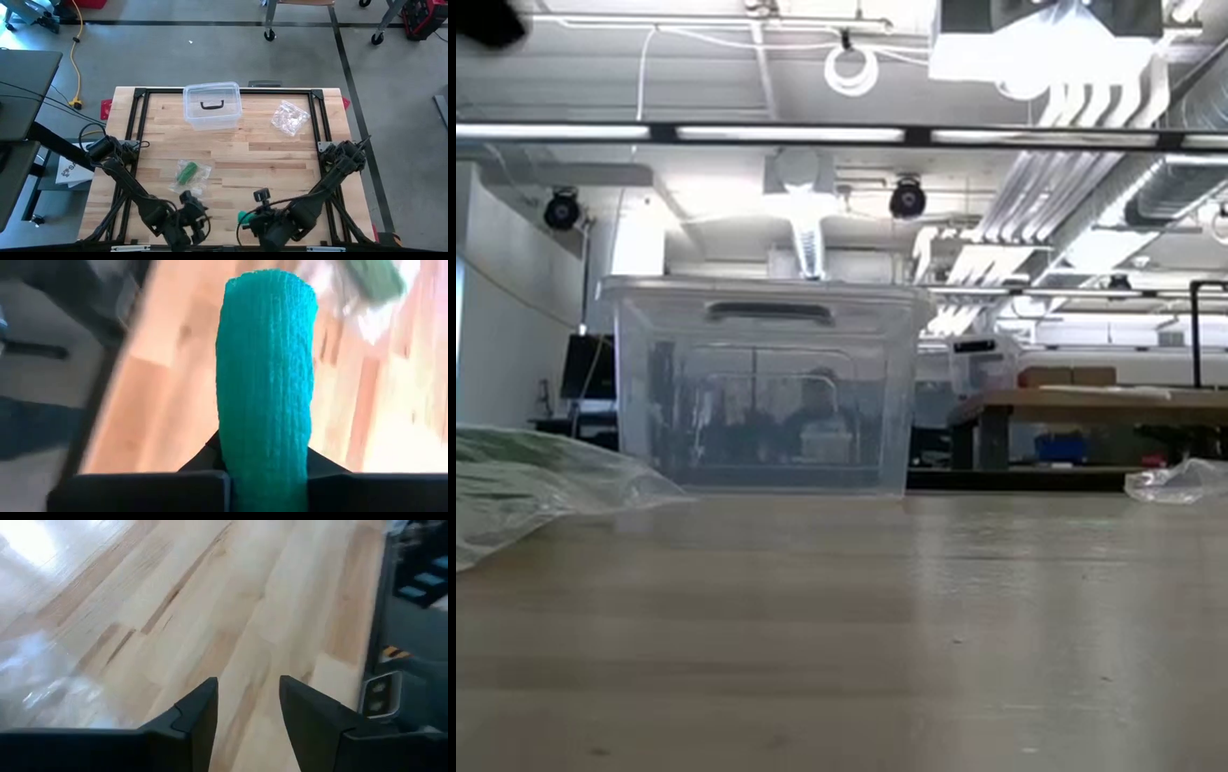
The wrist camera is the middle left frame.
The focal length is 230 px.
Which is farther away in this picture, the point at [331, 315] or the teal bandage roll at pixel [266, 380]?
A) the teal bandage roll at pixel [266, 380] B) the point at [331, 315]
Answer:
B) the point at [331, 315]
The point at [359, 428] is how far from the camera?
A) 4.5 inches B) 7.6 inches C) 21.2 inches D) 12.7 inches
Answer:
D) 12.7 inches
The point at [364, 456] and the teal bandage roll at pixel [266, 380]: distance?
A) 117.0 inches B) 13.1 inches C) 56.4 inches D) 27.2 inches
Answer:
B) 13.1 inches
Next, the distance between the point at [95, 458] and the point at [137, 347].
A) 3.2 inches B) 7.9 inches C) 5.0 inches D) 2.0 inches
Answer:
C) 5.0 inches
